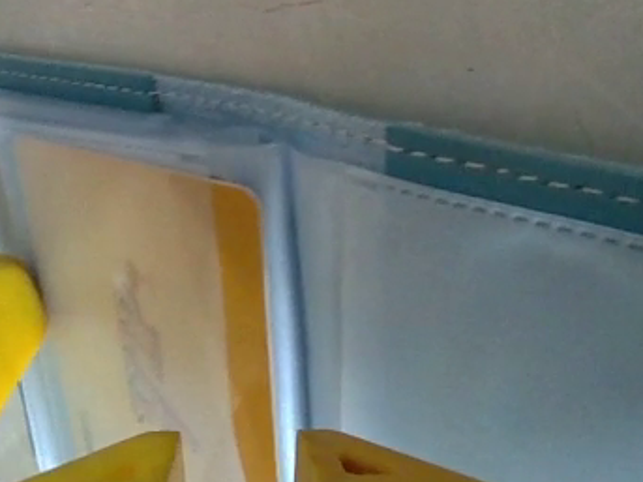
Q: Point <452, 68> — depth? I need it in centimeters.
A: 8 centimeters
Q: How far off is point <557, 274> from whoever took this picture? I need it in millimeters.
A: 86 millimeters
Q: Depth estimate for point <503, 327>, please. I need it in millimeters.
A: 93 millimeters
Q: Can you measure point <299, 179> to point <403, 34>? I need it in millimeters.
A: 25 millimeters
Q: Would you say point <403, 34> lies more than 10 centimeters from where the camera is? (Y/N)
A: N
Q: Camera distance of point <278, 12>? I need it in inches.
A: 4 inches
